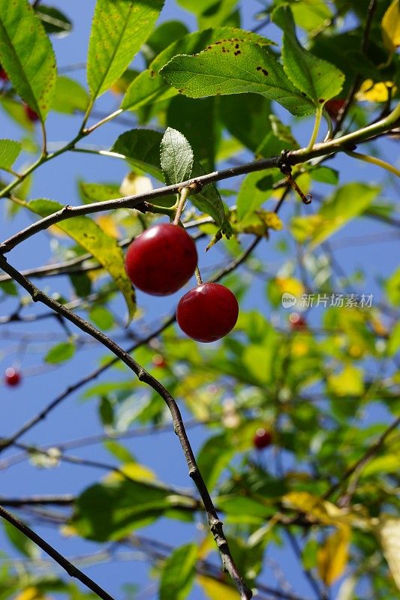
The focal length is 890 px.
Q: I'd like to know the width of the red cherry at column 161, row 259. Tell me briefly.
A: Close to 1.8 cm.
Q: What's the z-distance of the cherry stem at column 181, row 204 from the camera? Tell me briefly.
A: The camera is 21.7 cm from the cherry stem at column 181, row 204.
